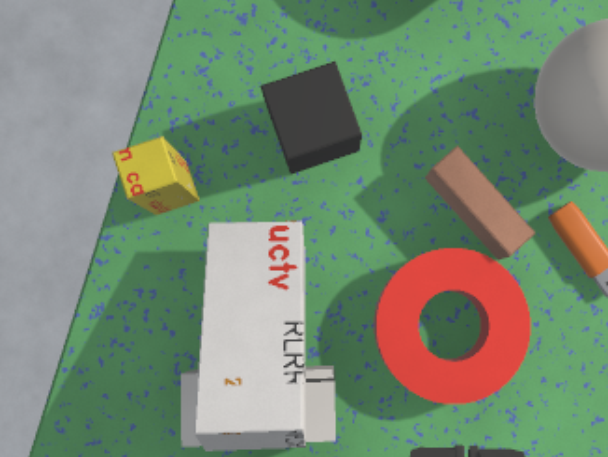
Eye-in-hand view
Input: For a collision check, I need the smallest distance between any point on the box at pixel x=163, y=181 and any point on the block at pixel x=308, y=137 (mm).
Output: 44
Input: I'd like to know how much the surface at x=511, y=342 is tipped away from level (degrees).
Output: 0
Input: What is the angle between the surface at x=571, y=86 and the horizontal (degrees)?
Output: 50
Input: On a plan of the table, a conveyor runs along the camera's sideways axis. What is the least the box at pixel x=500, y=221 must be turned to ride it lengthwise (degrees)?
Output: 49
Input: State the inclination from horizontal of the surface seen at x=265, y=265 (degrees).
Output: 24
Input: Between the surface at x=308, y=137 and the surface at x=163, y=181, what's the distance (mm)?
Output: 64
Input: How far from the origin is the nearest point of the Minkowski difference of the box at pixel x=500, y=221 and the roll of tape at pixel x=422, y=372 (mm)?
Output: 4
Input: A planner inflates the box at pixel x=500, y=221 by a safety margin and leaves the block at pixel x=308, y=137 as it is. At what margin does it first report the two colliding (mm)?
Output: 34
